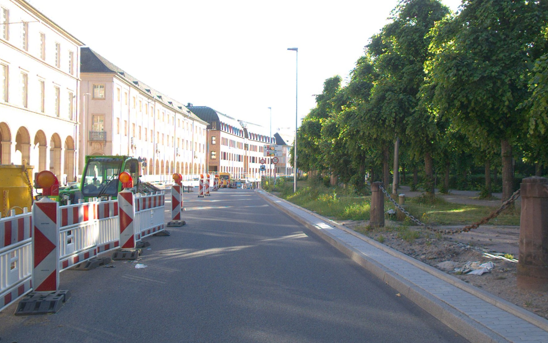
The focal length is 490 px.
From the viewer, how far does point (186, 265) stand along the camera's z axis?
28.0 ft

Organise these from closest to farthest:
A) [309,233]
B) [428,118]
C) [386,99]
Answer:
[309,233] → [428,118] → [386,99]

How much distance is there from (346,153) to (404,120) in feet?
77.3

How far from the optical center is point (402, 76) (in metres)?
23.5

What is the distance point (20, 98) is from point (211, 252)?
3333 cm

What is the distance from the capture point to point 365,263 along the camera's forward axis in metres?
8.43

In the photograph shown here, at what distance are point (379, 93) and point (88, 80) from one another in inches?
1871

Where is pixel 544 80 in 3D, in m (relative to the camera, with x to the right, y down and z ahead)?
(6.26, -1.99, 11.48)

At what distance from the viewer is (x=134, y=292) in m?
6.43

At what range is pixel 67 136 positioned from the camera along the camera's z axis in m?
46.4

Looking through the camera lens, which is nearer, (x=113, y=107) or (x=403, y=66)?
(x=403, y=66)

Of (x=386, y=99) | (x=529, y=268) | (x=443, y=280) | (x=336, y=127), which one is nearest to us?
(x=529, y=268)

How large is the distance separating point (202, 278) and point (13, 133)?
33.9 m

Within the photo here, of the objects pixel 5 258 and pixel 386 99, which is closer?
pixel 5 258

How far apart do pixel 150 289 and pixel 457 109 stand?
12993 millimetres

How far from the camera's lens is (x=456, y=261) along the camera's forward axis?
24.7ft

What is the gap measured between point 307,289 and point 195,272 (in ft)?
6.72

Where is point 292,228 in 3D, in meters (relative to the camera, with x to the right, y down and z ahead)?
(0.54, 1.56, 14.24)

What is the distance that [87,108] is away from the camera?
61.0 metres

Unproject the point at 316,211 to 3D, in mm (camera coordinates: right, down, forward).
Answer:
(1471, 1338, 17203)

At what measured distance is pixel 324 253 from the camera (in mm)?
9813

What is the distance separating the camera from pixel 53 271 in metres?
5.83
